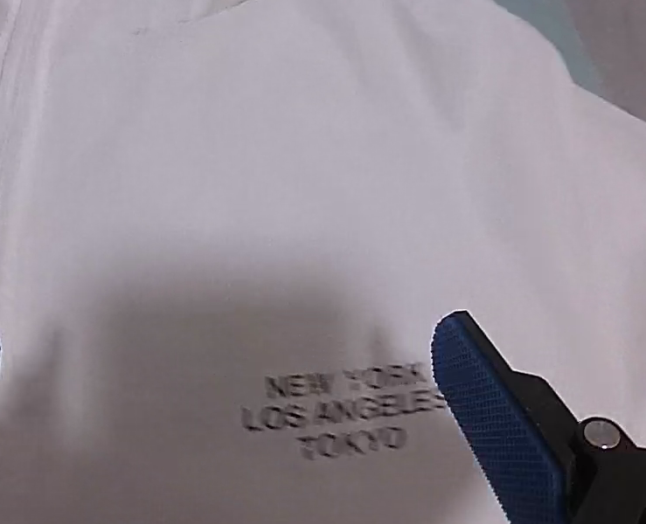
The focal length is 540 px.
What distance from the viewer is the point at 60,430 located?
0.148m

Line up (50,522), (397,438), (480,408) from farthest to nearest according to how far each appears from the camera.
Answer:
(397,438) > (50,522) > (480,408)

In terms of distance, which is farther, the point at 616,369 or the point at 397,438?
the point at 616,369

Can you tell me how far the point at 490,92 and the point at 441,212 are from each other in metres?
0.065

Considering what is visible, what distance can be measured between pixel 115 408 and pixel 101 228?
0.061m

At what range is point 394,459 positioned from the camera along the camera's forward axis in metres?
0.171

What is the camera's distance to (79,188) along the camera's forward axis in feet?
0.569

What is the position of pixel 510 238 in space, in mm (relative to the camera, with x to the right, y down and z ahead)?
(76, -7, 208)

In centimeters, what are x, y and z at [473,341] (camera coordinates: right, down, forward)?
(3.1, 1.7, 10.8)

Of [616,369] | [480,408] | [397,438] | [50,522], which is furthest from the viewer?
[616,369]

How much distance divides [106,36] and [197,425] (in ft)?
0.501

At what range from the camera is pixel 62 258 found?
16.4 cm

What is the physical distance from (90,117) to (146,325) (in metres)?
0.081

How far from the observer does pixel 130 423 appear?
0.155 m

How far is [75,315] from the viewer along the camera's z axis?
6.30 inches

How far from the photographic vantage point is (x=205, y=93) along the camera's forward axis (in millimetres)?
193

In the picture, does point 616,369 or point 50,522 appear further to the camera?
point 616,369

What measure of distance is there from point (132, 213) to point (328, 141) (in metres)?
0.077

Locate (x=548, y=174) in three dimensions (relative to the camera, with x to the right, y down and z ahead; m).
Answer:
(0.100, -0.034, 0.221)

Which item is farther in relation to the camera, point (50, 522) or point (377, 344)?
point (377, 344)

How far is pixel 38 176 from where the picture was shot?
0.171 metres

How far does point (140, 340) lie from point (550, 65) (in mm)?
215

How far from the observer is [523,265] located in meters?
0.206
